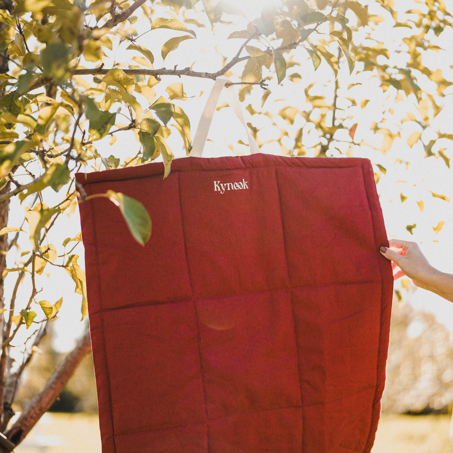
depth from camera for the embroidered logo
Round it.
120cm

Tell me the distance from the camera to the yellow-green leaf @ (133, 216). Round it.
83cm

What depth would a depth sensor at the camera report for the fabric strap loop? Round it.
121cm

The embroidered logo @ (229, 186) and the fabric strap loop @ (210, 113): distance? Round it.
15cm

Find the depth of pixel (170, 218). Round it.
115cm

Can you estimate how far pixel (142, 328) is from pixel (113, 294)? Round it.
8cm

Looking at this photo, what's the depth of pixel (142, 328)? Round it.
112cm

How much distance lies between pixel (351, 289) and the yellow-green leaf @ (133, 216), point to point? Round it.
56cm

